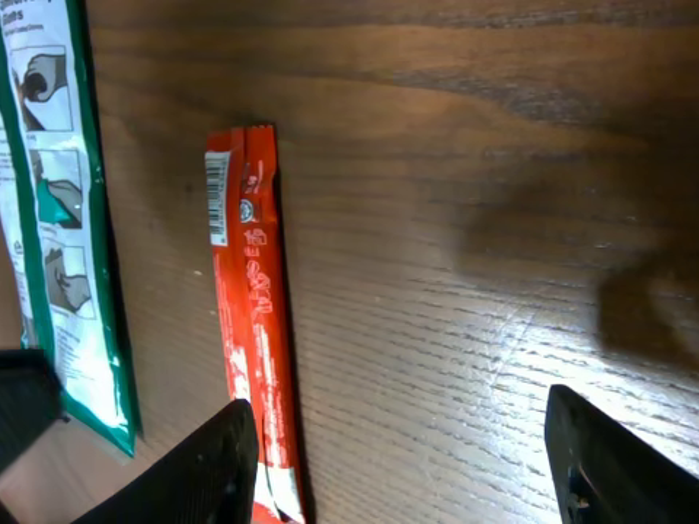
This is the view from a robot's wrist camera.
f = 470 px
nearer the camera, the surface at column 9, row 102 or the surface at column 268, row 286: the surface at column 268, row 286
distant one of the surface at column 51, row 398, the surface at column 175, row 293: the surface at column 175, row 293
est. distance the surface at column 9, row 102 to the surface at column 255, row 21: 18.5 cm
